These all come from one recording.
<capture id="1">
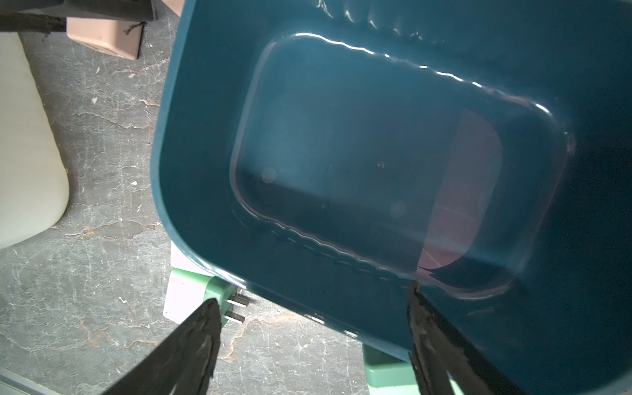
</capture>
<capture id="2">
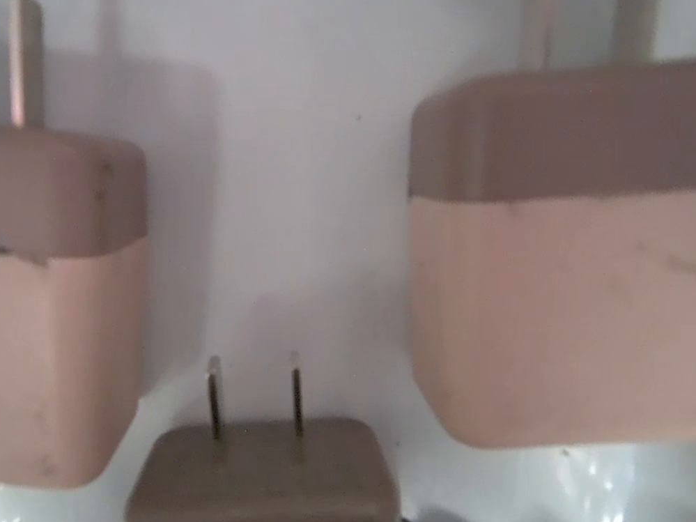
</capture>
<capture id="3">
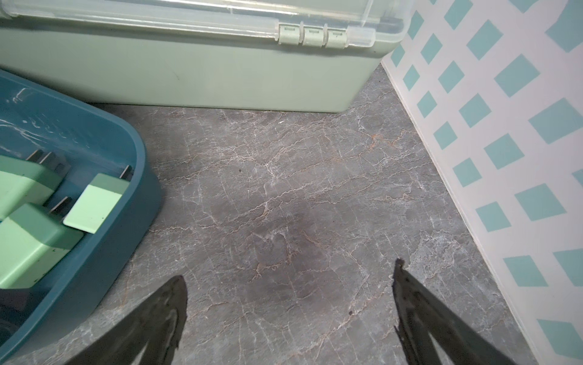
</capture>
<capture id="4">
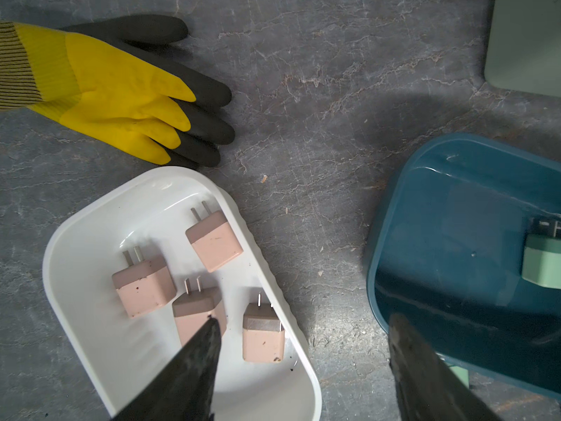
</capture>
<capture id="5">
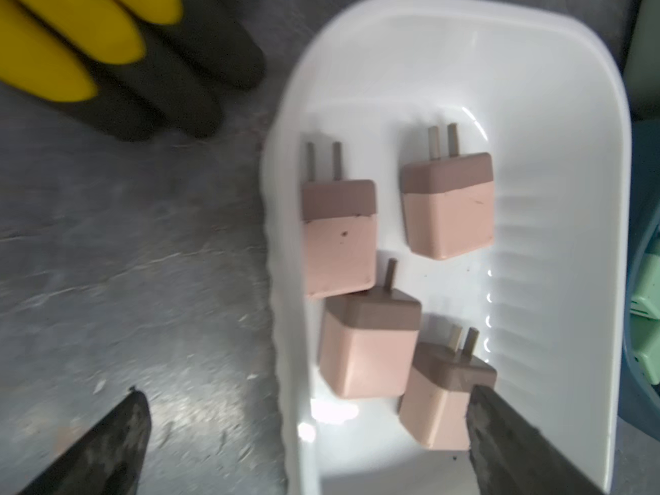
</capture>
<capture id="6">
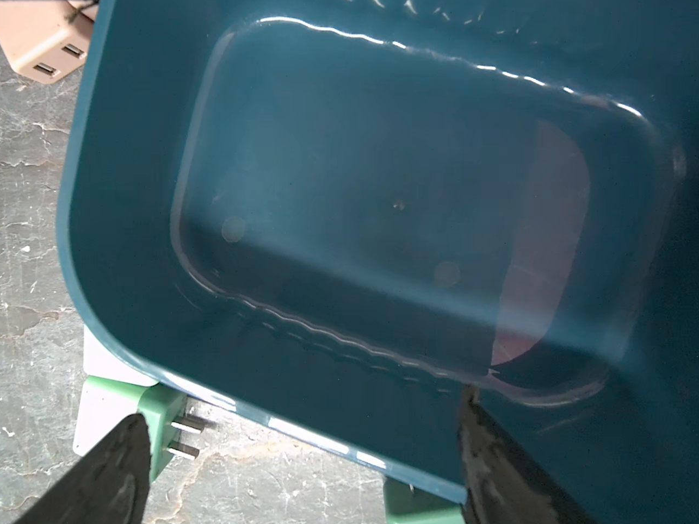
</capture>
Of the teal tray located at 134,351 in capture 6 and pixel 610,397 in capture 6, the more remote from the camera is pixel 610,397 in capture 6.
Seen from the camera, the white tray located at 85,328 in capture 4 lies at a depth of two hundred fifteen millimetres.
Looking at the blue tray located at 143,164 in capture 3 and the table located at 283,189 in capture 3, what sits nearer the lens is the blue tray.
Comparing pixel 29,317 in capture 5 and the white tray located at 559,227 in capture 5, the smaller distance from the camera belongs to pixel 29,317 in capture 5.
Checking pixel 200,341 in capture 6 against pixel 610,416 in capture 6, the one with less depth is pixel 200,341 in capture 6.
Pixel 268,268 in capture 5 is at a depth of one hundred fifty-eight millimetres.
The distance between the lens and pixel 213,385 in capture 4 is ninety-five millimetres.
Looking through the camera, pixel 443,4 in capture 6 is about one hundred fifty-four millimetres away.
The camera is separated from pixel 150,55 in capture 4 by two hundred twenty-six millimetres.
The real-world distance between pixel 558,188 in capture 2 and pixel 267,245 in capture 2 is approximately forty-three millimetres.
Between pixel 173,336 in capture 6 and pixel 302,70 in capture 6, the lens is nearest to pixel 173,336 in capture 6.
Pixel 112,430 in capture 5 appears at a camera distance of seventy-seven millimetres.
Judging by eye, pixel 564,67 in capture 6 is one hundred seventy-two millimetres from the camera.
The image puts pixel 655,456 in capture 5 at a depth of three hundred forty-four millimetres.
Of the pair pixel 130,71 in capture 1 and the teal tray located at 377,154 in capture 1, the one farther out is pixel 130,71 in capture 1.
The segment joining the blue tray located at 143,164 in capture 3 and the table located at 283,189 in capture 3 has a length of one hundred twenty-nine millimetres.
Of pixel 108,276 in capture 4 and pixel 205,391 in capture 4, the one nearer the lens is pixel 205,391 in capture 4.
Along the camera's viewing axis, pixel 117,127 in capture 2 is seventy-four millimetres out.
